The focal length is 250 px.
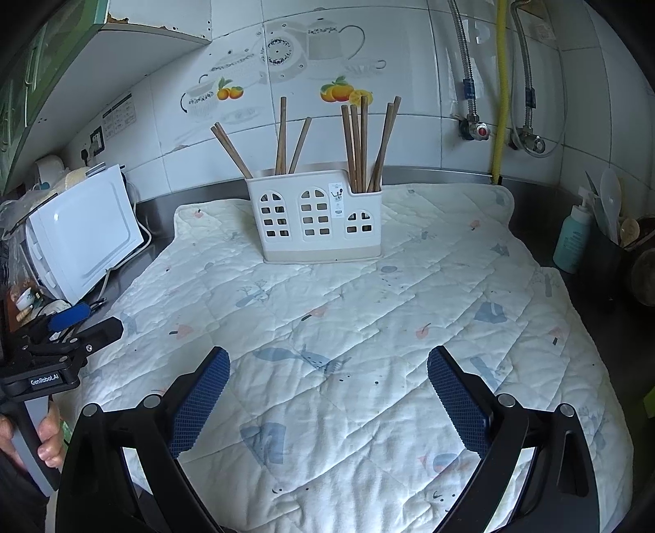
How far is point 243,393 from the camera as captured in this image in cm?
21.4

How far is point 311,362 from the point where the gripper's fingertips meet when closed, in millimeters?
122

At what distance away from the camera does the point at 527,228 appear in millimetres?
434

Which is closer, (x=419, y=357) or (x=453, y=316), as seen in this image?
(x=419, y=357)

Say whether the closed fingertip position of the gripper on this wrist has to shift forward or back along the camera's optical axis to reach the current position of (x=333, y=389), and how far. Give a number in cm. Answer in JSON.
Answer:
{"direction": "forward", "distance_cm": 8.4}

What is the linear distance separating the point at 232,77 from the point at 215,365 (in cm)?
56.4

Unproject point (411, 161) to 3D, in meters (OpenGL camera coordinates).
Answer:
(0.169, 0.235, -0.446)

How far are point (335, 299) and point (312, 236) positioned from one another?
0.357ft

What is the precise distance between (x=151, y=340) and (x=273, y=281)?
0.20m

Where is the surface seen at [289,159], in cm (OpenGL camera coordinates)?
(-7.7, 24.9, -48.2)

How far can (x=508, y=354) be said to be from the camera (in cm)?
20.7

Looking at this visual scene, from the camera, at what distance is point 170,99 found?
1.329 feet

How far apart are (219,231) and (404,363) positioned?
48.7cm

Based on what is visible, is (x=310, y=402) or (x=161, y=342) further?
(x=161, y=342)

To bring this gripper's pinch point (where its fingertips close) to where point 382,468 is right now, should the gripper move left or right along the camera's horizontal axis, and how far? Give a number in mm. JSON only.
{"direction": "right", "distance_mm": 41}

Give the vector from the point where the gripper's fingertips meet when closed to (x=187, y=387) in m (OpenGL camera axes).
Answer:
(-0.051, -0.002, 0.055)

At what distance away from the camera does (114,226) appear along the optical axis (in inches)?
18.20

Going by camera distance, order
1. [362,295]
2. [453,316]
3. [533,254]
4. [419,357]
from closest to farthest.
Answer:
1. [419,357]
2. [453,316]
3. [362,295]
4. [533,254]

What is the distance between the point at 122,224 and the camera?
1.600ft

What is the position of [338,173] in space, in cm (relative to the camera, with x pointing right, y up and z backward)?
(1.5, 13.9, -31.1)

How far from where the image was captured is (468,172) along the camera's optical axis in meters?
0.42

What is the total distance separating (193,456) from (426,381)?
22.2cm

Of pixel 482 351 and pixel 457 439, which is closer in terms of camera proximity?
pixel 457 439

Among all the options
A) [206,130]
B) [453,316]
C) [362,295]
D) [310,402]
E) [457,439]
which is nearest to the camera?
[457,439]

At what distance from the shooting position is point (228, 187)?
0.51 m

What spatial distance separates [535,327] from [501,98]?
1.371ft

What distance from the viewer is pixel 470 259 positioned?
35.9 centimetres
